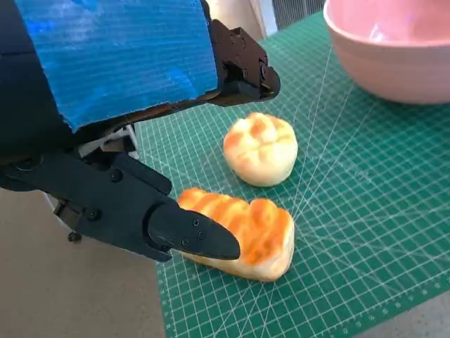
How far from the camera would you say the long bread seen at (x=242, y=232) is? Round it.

~20 centimetres

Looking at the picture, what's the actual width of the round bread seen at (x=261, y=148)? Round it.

~7 centimetres

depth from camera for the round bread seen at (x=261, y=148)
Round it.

~26 centimetres

